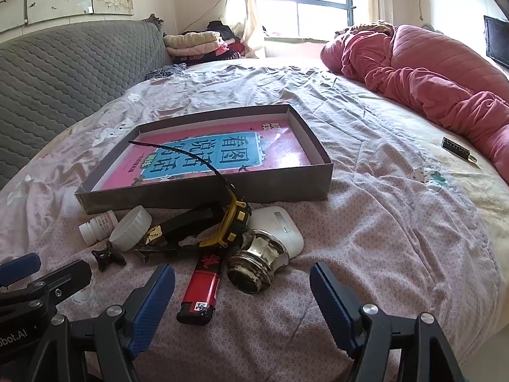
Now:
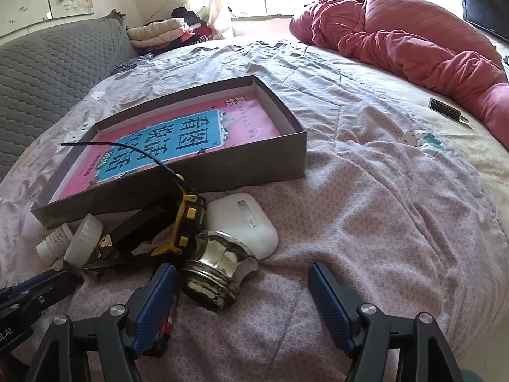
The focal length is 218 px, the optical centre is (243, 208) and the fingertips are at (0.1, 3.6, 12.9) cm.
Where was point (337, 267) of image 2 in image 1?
[344, 270]
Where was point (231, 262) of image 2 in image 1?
[272, 254]
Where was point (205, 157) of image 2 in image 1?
[246, 174]
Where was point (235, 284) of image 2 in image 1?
[271, 272]
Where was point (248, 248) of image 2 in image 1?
[284, 246]
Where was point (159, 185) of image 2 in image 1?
[208, 192]
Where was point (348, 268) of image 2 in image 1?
[352, 272]
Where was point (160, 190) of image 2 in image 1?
[209, 196]
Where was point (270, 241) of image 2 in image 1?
[298, 244]
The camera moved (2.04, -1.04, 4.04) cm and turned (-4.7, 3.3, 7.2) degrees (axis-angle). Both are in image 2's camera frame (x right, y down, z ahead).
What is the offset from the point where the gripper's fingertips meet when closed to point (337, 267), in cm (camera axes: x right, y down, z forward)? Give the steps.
Match in image 1: (344, 270)
Lens distortion: significant, but it mostly cancels in the depth
Corrected for the turn = (344, 270) rotated by (4.7, -3.3, -7.2) degrees = (333, 238)
Disparity in y = 238 - 267 = -29 px
Pixels from centre = 238 - 208 = 30 px
Depth = (focal length · move down - pixels from centre · move ahead) / disparity = (218 · (-1.04) - 30 · 4.04) / (-29) = (-226.72 - 121.2) / (-29) = -347.92 / (-29) = 12.0 cm
Right of the camera ≈ 5.7 cm
Down from the camera ≈ 3.6 cm
From the fingertips = (right, down, depth) - fingertips = (5.7, 3.6, 12.0) - (0.1, 3.6, 12.9) = (5.6, 0.0, -0.9) cm
Is that point where the fingertips would close? no
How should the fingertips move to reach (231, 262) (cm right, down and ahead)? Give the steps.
Match in image 1: (272, 254)
Lens distortion: too large to triangulate
Estimated depth ≈ 11.4 cm
Right of the camera = (x - centre x) · depth / focal length = (231 - 243) · 11.4 / 218 = -0.6 cm
Down from the camera = (y - centre y) · depth / focal length = (262 - 208) · 11.4 / 218 = 2.8 cm
From the fingertips = (right, down, depth) - fingertips = (-0.6, 2.8, 11.4) - (0.1, 3.6, 12.9) = (-0.7, -0.8, -1.5) cm
Is that point where the fingertips would close? maybe
